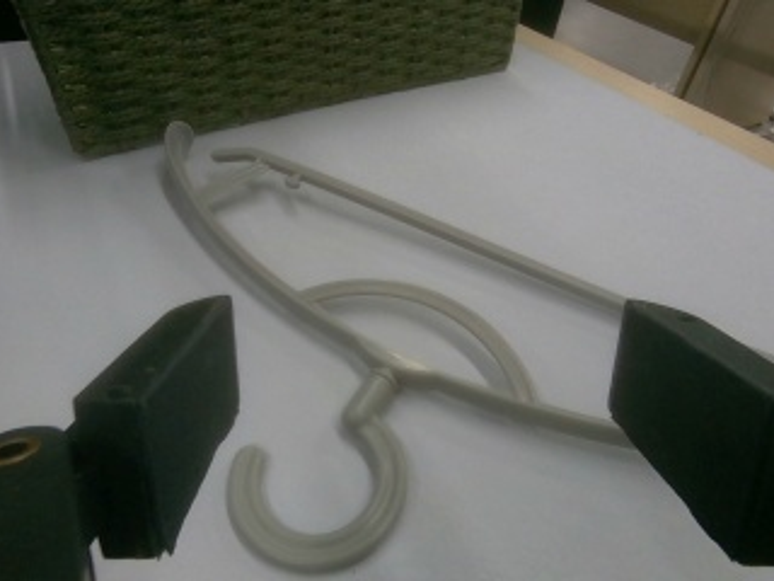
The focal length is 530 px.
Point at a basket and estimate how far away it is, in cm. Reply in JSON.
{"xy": [216, 64], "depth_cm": 35.4}
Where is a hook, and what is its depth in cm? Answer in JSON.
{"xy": [303, 550], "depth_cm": 17.4}
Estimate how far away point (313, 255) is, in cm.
28.8
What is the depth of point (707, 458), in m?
0.074
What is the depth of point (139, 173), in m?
0.339
